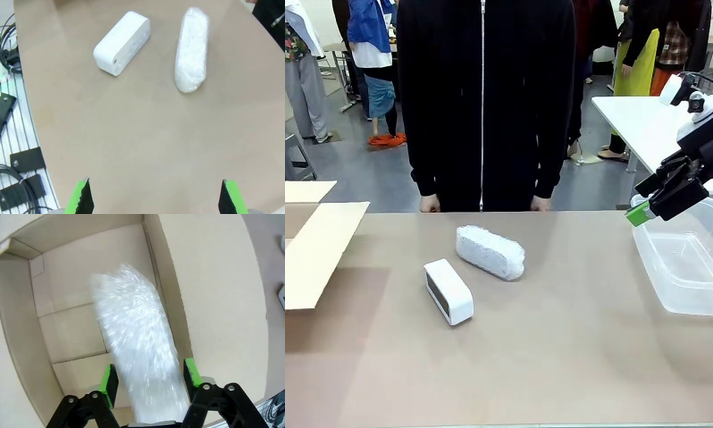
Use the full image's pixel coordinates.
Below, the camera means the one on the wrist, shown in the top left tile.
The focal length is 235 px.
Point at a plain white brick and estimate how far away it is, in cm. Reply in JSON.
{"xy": [122, 43], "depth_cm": 43.7}
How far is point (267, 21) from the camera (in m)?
0.62
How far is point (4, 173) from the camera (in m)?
0.57
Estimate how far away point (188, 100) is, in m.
0.46
